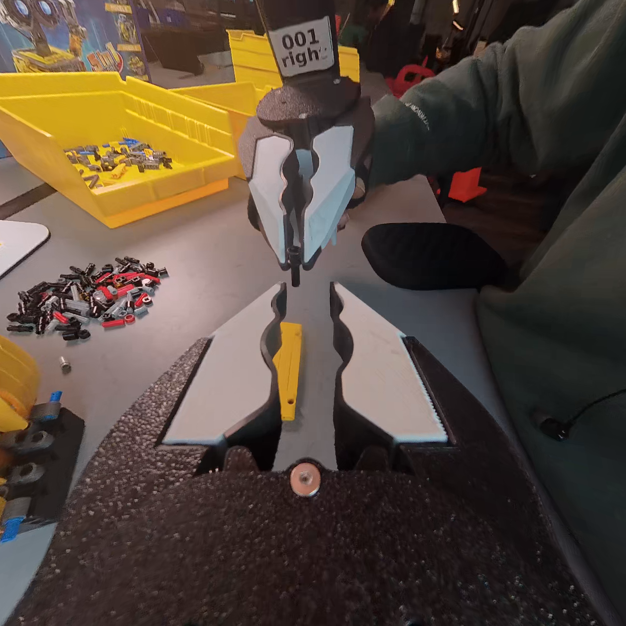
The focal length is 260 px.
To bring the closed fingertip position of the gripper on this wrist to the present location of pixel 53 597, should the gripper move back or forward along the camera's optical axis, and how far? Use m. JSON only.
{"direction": "back", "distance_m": 0.112}

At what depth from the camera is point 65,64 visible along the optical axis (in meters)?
0.421

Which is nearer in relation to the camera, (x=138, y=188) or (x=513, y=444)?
(x=513, y=444)

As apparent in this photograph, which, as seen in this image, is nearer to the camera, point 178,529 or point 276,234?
point 178,529

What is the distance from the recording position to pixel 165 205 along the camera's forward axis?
361mm

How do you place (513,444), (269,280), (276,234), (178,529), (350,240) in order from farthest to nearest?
(350,240), (269,280), (513,444), (276,234), (178,529)

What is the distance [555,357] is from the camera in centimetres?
18.7

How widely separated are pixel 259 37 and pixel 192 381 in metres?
0.755

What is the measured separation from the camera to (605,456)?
150 millimetres

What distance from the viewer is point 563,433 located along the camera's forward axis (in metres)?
0.171

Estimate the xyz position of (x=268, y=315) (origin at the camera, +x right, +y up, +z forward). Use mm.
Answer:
(-18, -1, 106)

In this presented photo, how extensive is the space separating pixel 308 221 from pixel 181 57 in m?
1.028

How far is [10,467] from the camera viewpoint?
0.132 m

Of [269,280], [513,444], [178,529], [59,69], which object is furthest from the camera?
[59,69]

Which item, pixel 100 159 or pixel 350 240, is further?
pixel 100 159

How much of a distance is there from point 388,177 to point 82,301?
1.084 ft

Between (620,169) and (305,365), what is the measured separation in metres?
0.285

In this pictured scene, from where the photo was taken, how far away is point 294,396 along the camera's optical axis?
20.3 centimetres

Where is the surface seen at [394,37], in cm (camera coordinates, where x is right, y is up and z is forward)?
(68.7, 231.5, 220.8)

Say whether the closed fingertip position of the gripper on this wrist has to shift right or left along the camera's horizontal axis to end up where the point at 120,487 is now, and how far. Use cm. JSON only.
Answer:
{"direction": "left", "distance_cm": 4.0}

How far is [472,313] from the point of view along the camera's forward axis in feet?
0.977

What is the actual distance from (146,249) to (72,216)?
126 millimetres

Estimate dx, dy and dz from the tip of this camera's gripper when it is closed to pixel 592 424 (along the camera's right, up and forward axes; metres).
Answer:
(0.170, -0.082, 0.007)

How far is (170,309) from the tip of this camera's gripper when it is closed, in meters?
0.172

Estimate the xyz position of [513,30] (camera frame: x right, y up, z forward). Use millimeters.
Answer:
(687, 967, 900)

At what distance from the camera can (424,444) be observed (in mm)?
63

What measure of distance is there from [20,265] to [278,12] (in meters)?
0.329
